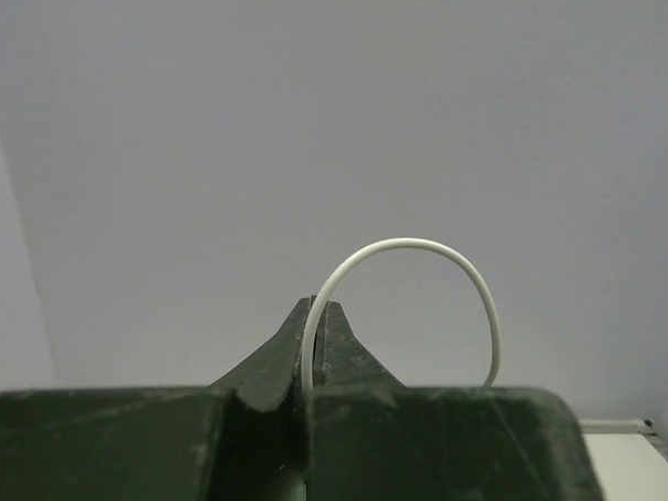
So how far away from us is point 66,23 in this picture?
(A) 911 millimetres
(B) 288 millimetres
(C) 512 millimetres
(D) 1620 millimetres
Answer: C
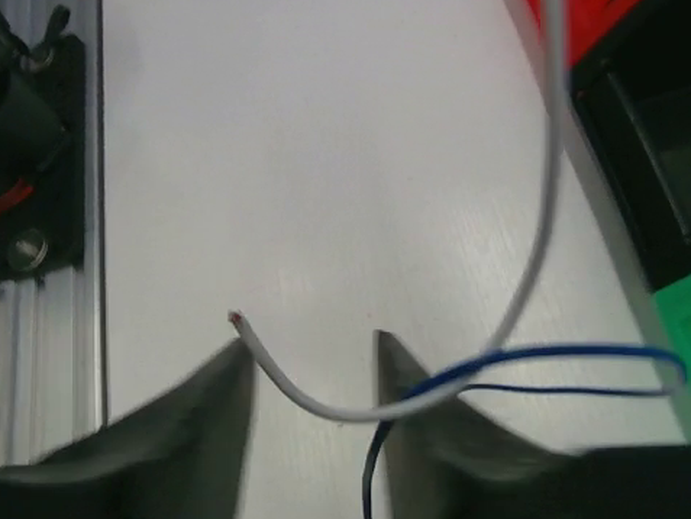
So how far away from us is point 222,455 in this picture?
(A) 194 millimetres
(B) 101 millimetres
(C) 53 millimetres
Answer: B
